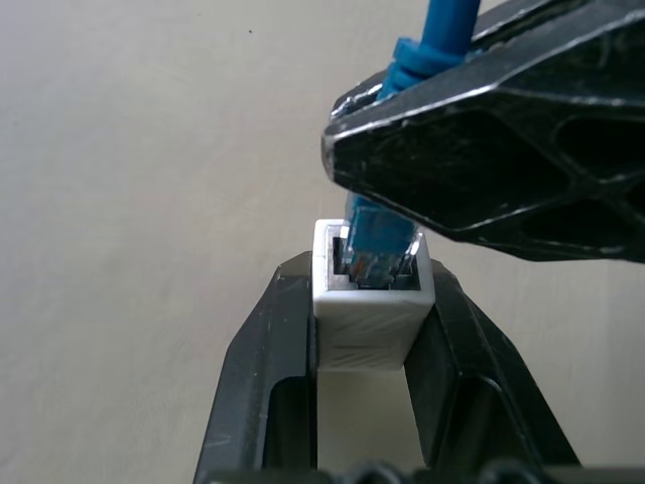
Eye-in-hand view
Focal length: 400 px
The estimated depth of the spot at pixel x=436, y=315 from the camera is 6.9 centimeters.
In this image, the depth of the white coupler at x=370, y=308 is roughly 6.9 centimeters.
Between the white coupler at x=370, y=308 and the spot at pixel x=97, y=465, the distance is 6.9 centimeters.
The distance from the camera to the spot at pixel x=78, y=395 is 8.7 centimeters.
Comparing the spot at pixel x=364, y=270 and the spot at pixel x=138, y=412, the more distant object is the spot at pixel x=138, y=412.
